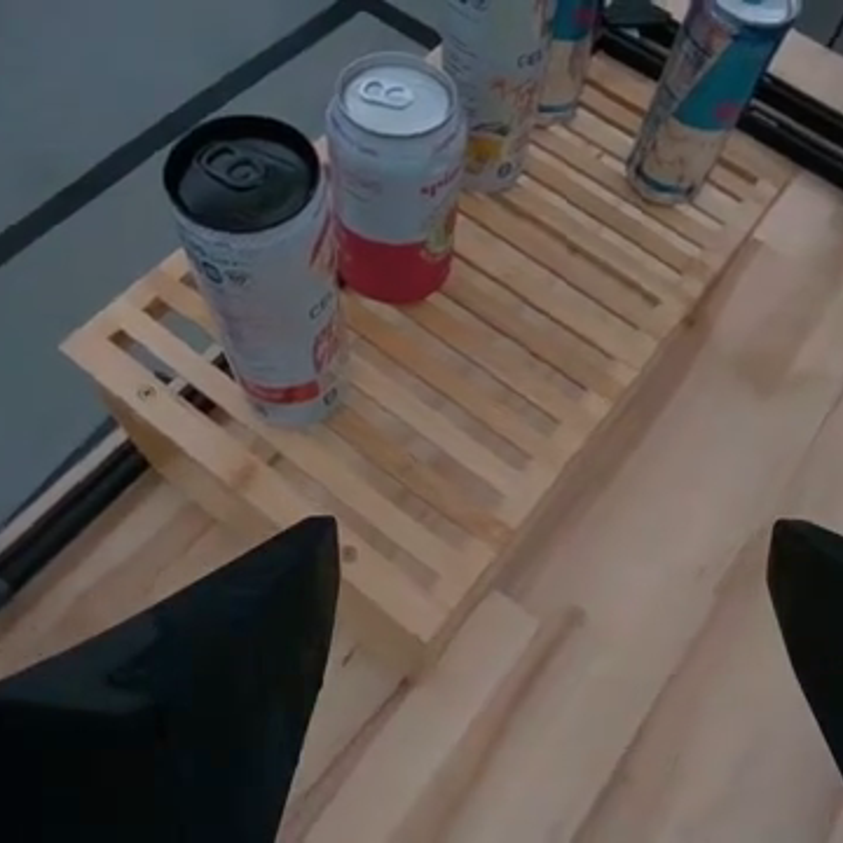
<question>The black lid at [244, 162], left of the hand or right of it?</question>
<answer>left</answer>
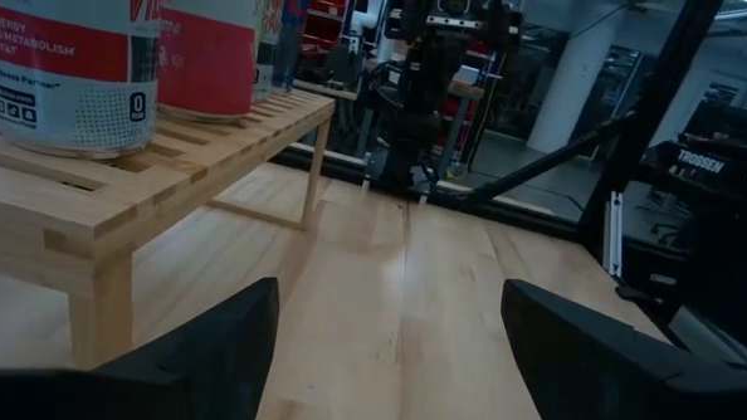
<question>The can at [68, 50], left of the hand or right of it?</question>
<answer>left</answer>
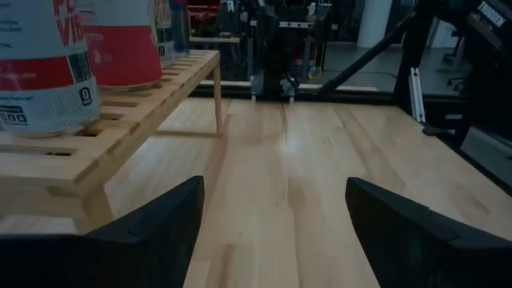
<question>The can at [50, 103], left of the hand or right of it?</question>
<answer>left</answer>
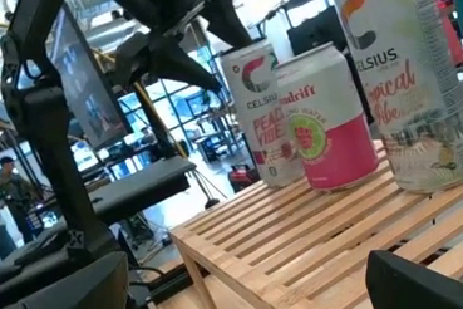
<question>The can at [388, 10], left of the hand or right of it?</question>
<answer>right</answer>
